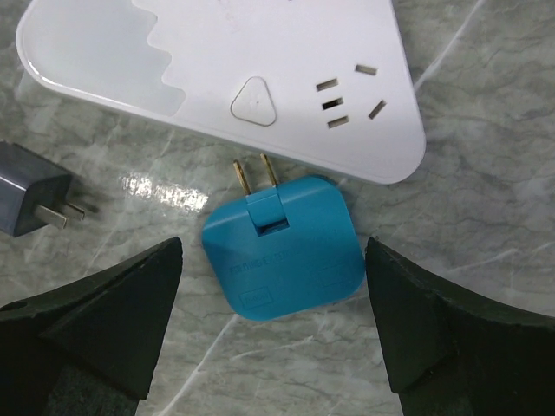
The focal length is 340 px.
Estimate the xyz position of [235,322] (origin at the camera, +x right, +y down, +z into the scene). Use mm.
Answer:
(-25, 61, 177)

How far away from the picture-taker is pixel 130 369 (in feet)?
0.337

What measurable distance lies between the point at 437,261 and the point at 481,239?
22mm

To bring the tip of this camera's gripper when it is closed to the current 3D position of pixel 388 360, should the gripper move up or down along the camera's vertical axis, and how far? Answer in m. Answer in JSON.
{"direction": "down", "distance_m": 0.035}

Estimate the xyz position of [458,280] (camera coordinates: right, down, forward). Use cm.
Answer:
(8.4, 3.6, 16.3)

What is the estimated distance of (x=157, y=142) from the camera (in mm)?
156

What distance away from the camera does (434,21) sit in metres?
0.136

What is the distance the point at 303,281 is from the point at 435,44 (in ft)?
0.369

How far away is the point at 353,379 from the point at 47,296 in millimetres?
153

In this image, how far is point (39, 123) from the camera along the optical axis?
0.518 feet

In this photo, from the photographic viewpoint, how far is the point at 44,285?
180mm

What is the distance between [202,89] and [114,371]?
86mm

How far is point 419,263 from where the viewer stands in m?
0.162

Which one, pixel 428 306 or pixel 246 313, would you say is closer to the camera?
pixel 428 306

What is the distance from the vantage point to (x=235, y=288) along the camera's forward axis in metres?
0.149

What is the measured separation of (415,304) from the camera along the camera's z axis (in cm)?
9.1

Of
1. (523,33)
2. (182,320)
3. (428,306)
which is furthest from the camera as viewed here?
(182,320)

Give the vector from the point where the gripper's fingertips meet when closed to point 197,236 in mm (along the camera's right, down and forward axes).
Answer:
(-37, -4, 17)

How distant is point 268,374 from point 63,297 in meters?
0.131

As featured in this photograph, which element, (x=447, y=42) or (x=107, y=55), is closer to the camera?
(x=107, y=55)

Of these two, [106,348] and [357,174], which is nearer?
[106,348]

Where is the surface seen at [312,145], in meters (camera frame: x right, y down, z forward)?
(0.010, -0.021, 0.115)

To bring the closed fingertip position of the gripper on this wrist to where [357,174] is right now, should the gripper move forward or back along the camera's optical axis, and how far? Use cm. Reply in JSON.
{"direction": "back", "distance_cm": 3.0}

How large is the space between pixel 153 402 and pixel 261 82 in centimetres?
18.7

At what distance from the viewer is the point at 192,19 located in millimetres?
103

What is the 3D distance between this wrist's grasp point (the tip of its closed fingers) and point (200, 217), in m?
0.040

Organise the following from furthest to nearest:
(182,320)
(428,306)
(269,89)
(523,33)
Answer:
1. (182,320)
2. (523,33)
3. (269,89)
4. (428,306)
